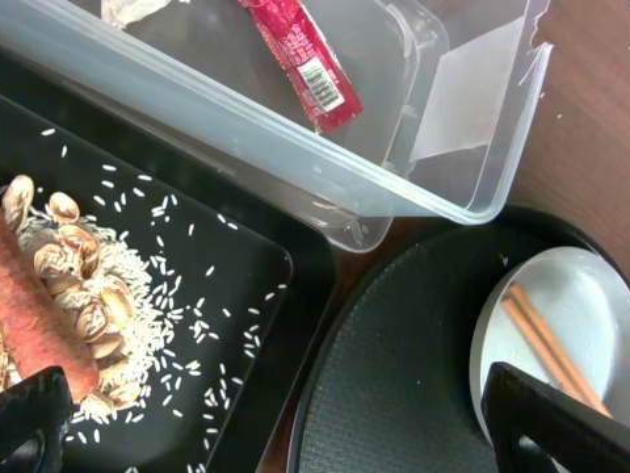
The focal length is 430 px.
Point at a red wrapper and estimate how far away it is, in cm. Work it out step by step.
Pixel: (284, 21)
Edge pixels: (283, 67), (325, 42)
Span in the image = sqrt((325 - 283)^2 + (67 - 42)^2) = 49 px
Physical span: about 3.0 cm
Distance = focal length * physical span / span in the image = 430 * 3.0 / 49 = 26.3 cm
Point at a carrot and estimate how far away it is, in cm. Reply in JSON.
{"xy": [45, 342], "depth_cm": 18.9}
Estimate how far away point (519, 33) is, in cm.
23.1
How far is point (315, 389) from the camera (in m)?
0.27
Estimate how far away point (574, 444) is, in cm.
6.7
